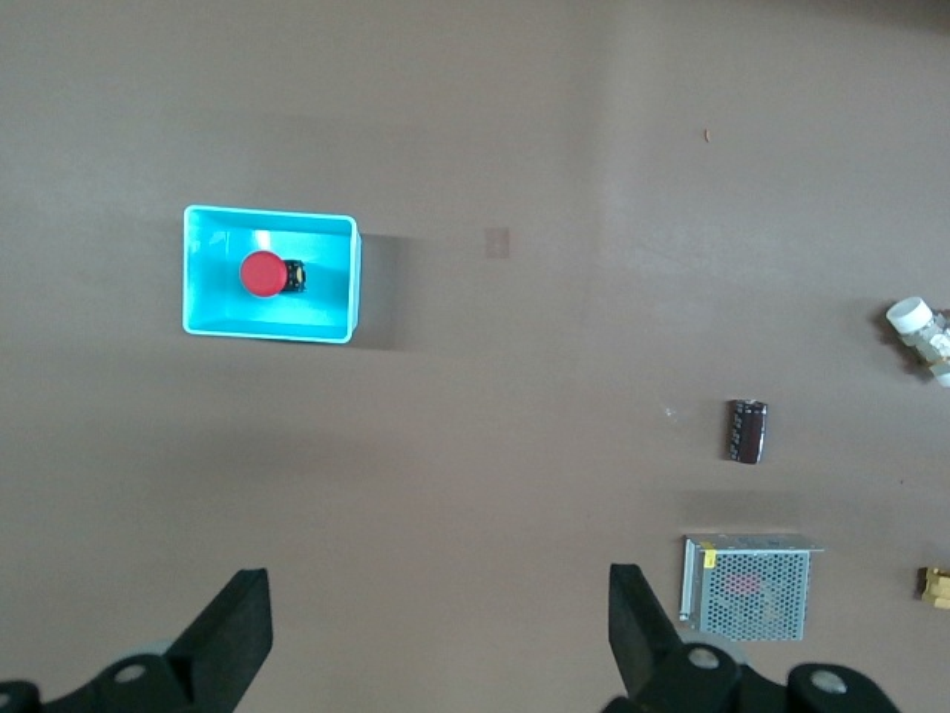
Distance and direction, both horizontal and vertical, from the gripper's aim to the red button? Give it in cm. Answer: left 17.2 cm and up 11.3 cm
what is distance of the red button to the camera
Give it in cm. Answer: approximately 47.9 cm
